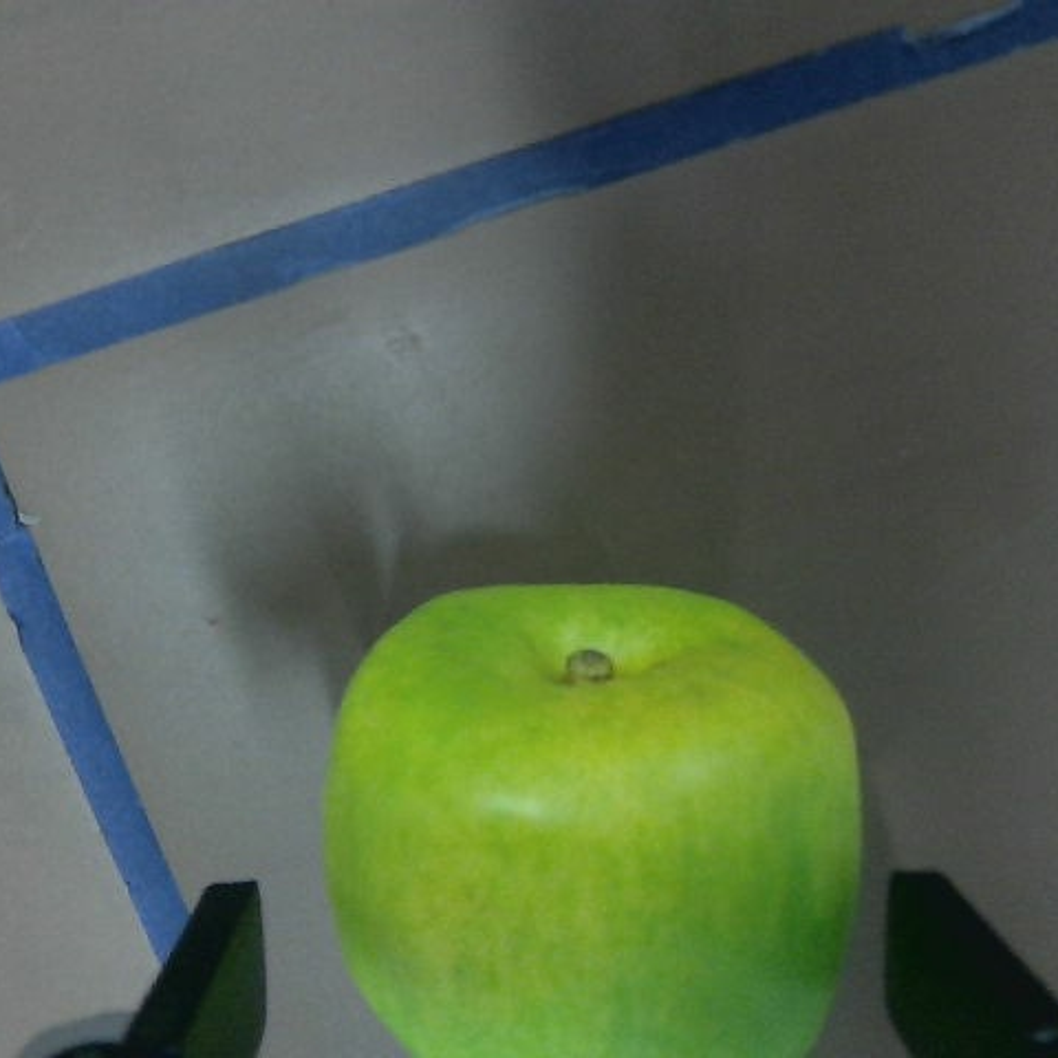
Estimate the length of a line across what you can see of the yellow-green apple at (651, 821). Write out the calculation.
Real span: about 7.4 cm
Edge pixels: (325, 821), (860, 821)
Span in the image = 860 - 325 = 535 px
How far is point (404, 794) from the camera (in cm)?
12.9
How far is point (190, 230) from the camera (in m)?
0.173
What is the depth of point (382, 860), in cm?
13.0
